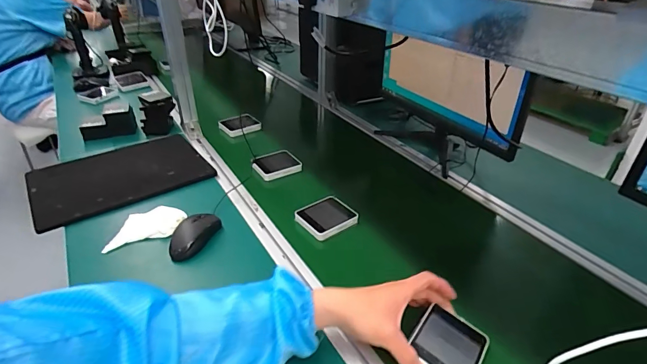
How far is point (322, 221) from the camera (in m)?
0.72
